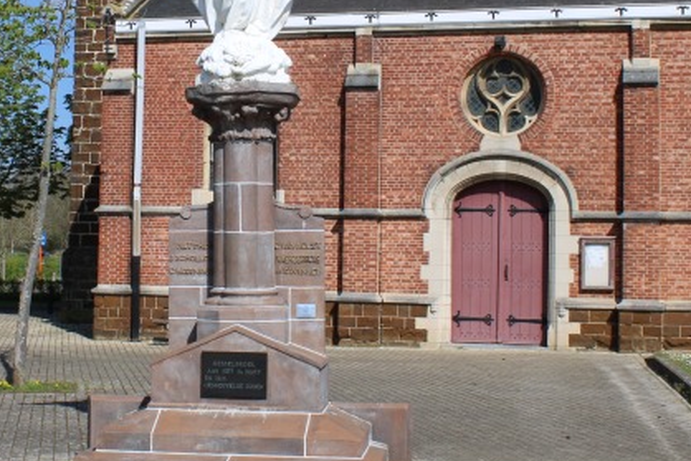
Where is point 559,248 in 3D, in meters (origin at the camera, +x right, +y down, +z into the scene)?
(3.23, 0.26, 21.28)

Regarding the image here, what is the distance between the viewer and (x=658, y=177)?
69.0 ft

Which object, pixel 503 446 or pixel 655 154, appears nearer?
pixel 503 446

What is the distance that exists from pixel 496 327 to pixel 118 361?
6122 millimetres

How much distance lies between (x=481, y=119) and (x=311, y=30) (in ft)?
9.90

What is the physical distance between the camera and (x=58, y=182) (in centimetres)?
4790

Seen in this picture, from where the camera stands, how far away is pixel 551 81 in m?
21.3

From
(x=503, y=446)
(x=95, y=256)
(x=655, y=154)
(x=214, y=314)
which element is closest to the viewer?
(x=214, y=314)

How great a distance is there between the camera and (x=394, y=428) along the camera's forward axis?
35.3ft

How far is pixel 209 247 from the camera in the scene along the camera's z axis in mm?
10577

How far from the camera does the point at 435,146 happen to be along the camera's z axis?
21530 mm

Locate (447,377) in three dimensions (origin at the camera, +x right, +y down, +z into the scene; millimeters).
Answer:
(1255, 1836, 17477)

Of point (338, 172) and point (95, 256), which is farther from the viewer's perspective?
point (95, 256)

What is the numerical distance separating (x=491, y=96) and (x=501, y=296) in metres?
3.12

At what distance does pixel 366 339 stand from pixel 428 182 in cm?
263

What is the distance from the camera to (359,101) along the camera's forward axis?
2136 cm

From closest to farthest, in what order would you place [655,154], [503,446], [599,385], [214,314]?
[214,314]
[503,446]
[599,385]
[655,154]

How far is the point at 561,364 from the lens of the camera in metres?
19.2

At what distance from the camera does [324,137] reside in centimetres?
2163

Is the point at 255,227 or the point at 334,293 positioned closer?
the point at 255,227

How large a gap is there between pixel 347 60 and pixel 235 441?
41.1 ft

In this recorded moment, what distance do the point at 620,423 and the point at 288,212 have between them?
187 inches

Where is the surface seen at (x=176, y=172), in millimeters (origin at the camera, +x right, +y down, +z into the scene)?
(-2764, -942, 22158)
